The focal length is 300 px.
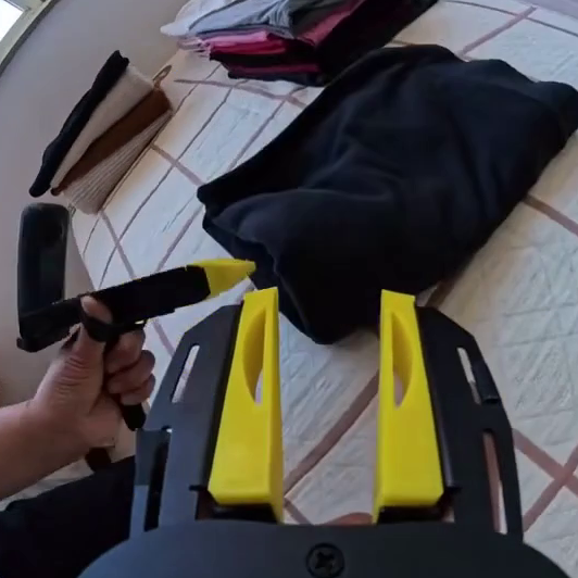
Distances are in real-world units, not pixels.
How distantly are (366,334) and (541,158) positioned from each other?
235 mm

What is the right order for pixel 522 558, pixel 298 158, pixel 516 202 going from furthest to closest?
pixel 298 158, pixel 516 202, pixel 522 558

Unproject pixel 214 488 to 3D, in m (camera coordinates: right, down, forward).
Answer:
(-0.018, 0.044, 0.058)

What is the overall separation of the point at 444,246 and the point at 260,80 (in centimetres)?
46.0

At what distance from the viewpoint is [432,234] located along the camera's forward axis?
21.8 centimetres

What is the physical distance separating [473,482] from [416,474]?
1.4 cm

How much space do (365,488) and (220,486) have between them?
212mm

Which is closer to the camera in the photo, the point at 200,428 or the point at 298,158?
the point at 200,428

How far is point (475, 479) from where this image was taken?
2.00 inches

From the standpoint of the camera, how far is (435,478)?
0.176ft

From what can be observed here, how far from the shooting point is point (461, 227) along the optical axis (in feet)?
0.71

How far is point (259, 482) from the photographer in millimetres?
58

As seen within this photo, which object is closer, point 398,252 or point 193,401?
point 193,401

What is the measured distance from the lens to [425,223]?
0.22 meters

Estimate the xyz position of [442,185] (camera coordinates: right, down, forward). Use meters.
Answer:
(0.126, -0.092, 0.230)

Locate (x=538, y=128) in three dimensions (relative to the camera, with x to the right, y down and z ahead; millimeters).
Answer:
(221, -161, 202)

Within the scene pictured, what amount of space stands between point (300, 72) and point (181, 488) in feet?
1.69

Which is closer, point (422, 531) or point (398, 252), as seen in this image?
point (422, 531)

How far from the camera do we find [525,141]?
0.21 metres

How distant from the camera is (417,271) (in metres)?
0.22

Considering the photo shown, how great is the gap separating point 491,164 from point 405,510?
0.907ft

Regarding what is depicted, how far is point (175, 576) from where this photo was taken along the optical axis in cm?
3.7

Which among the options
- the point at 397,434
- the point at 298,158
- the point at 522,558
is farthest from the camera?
the point at 298,158
